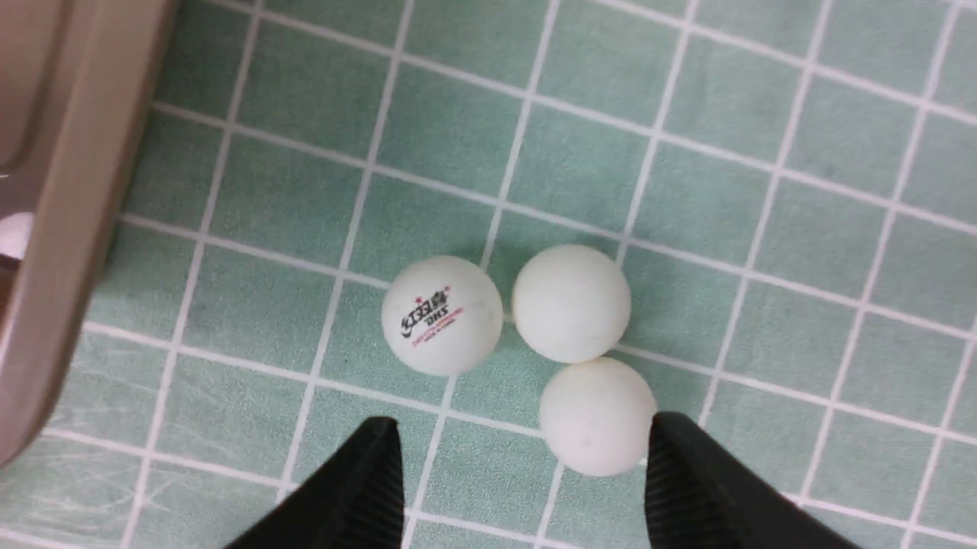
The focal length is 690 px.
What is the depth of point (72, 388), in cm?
23.9
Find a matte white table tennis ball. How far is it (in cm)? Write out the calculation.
Pixel: (443, 300)
Endpoints: (381, 316), (502, 316)
Apparent size = 502 - 381 = 121 px
Real size ≈ 3.9 cm
Depth = focal length · real size / apparent size = 690 · 3.9 / 121 = 22.2 cm
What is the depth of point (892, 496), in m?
0.273
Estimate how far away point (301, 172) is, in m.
0.242
